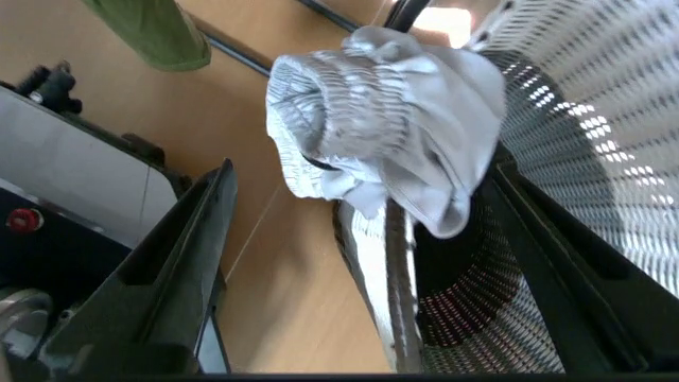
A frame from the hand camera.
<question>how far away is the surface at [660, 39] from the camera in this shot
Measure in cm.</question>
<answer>33.4 cm.</answer>
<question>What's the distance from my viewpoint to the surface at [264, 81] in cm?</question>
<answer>66.9 cm.</answer>
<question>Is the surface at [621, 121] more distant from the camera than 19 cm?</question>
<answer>Yes.</answer>
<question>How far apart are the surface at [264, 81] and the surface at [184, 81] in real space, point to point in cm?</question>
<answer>15.1 cm.</answer>
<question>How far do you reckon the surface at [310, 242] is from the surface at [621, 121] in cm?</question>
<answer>52.0 cm.</answer>
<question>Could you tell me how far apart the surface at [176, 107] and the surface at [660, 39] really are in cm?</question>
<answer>69.9 cm.</answer>
